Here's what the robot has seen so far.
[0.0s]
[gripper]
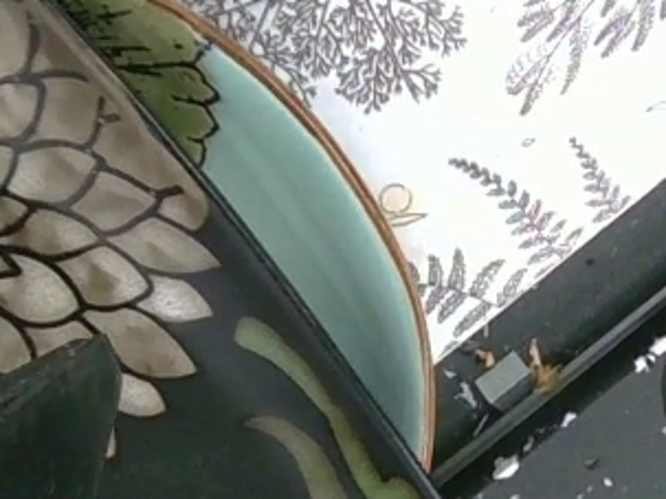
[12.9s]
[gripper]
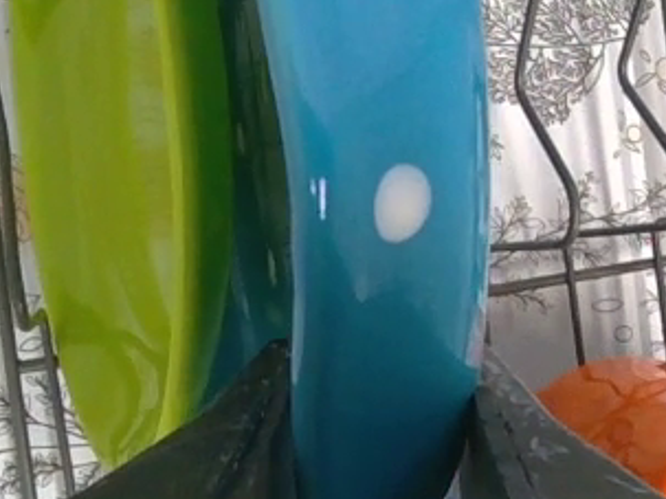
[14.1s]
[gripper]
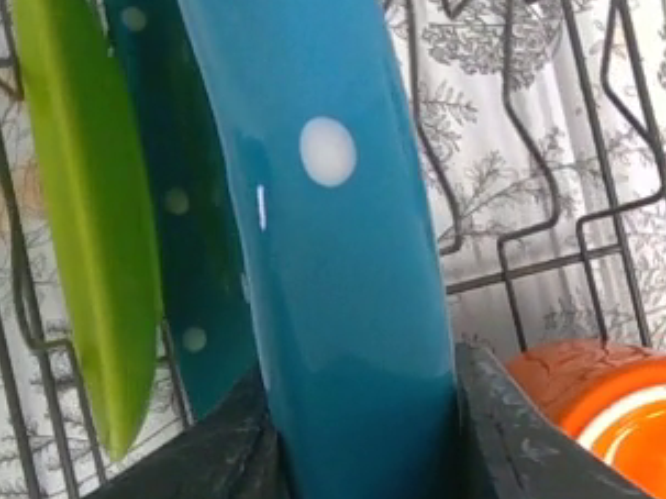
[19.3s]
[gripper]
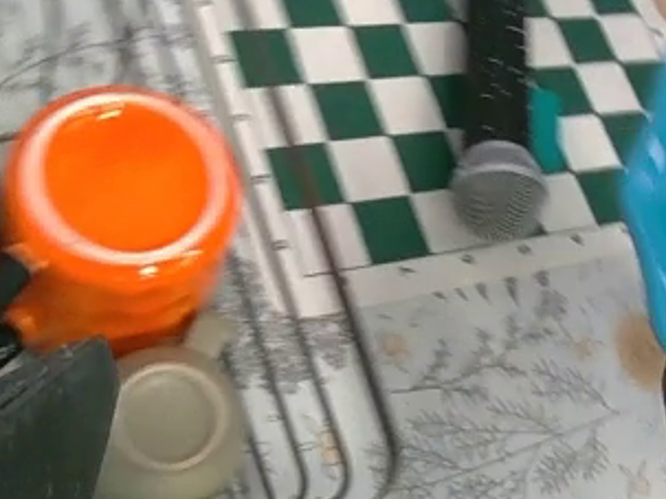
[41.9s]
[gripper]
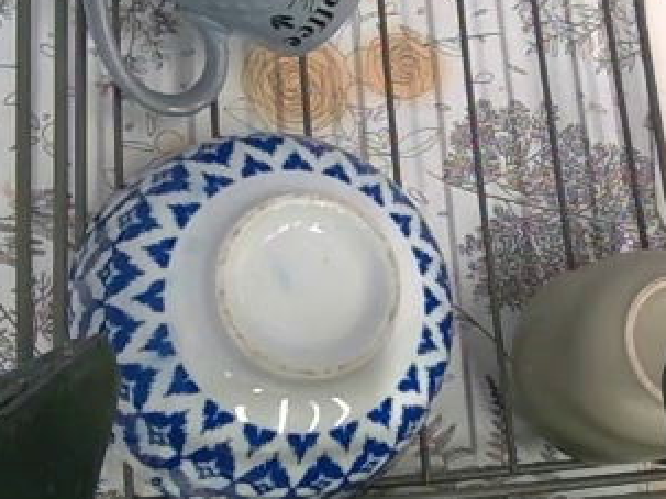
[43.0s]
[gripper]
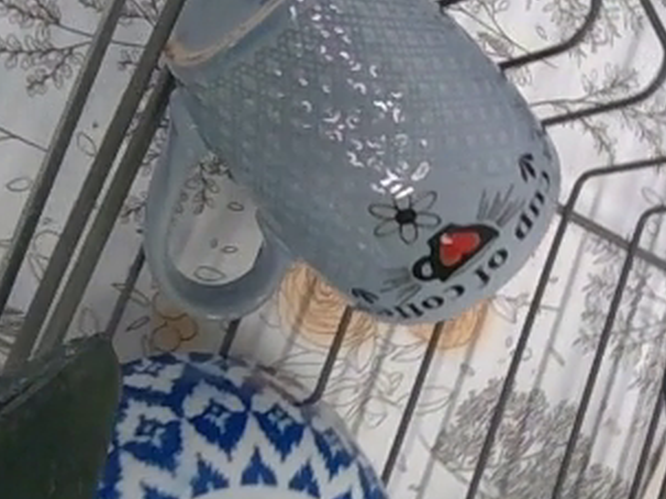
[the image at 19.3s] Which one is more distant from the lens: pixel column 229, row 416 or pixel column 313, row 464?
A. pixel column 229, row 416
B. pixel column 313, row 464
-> B. pixel column 313, row 464
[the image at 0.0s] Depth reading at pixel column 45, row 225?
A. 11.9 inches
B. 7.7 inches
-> B. 7.7 inches
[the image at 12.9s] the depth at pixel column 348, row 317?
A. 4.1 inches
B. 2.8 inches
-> A. 4.1 inches
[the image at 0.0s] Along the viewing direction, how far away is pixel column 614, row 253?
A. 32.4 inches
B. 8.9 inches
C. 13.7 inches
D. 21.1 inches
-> B. 8.9 inches
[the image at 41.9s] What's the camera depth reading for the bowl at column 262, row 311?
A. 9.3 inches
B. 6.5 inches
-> A. 9.3 inches
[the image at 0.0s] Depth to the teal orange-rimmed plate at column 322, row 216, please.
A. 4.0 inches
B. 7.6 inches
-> B. 7.6 inches
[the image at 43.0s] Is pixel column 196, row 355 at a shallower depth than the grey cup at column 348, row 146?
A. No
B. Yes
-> A. No
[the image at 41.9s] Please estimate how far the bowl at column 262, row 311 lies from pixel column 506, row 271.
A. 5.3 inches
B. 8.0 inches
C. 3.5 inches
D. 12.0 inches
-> A. 5.3 inches
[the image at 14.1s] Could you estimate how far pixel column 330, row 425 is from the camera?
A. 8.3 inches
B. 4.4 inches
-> B. 4.4 inches
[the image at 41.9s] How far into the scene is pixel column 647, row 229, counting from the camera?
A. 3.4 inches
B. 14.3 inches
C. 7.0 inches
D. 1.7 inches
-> B. 14.3 inches
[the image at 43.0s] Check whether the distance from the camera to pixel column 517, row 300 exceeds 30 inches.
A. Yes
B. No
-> B. No
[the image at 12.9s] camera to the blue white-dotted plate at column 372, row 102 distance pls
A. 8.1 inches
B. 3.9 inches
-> B. 3.9 inches
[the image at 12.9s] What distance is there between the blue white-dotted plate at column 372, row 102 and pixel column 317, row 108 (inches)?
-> 0.2 inches
